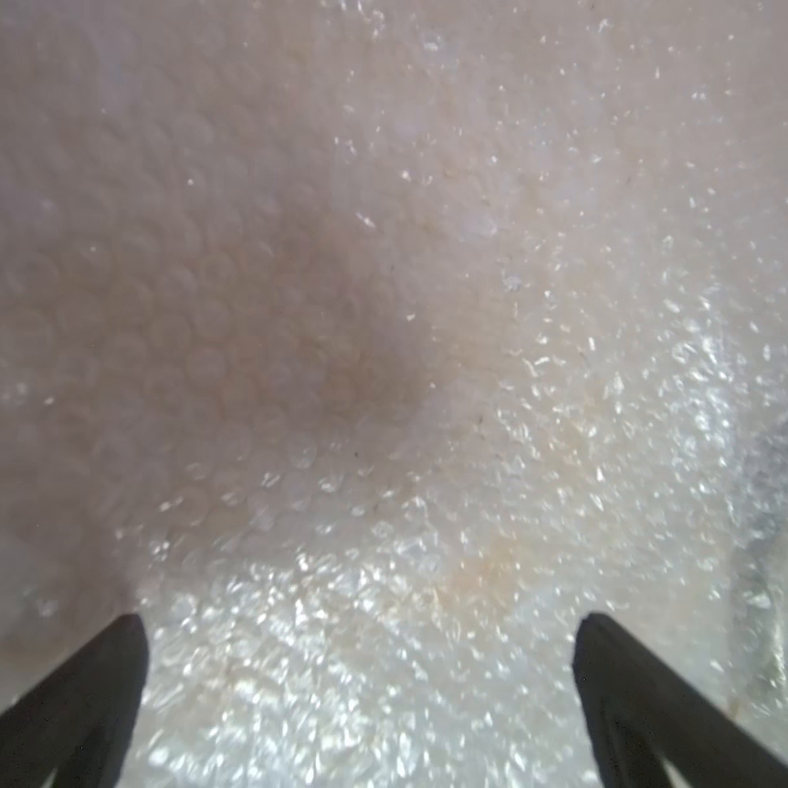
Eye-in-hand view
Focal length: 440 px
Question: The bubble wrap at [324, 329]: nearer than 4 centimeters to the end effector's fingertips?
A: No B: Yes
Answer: A

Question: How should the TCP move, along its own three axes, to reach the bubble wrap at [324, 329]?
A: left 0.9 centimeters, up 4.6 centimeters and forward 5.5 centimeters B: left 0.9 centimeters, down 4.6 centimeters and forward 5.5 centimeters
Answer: A

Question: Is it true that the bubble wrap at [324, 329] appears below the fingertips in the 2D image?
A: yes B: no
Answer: B

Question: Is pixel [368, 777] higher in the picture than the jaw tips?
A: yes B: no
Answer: B

